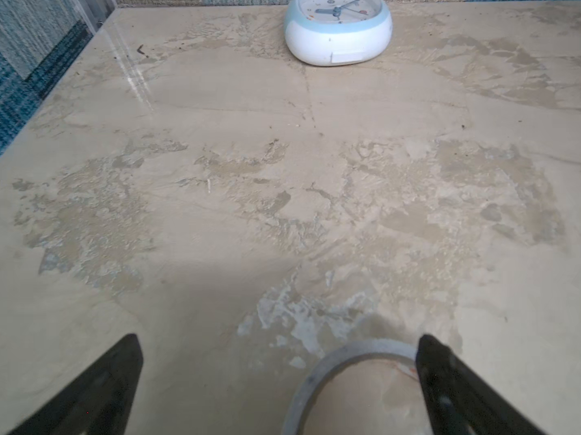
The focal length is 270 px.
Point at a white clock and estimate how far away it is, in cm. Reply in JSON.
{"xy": [338, 17], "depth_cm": 26.5}
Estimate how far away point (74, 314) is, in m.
0.160
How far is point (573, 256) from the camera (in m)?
0.163
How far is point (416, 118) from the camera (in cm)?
23.0
